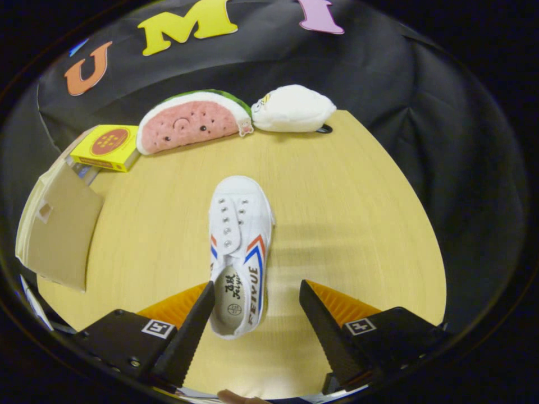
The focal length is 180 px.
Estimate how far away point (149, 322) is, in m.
0.06
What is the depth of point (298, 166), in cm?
32.7
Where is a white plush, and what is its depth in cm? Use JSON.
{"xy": [292, 108], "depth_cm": 31.7}
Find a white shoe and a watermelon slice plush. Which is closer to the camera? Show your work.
White shoe: pixel (238, 252), depth ~ 17.3 cm
Watermelon slice plush: pixel (191, 120), depth ~ 33.4 cm
Compare the depths: 17.3 < 33.4
Closer to the camera: white shoe
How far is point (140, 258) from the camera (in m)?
0.22
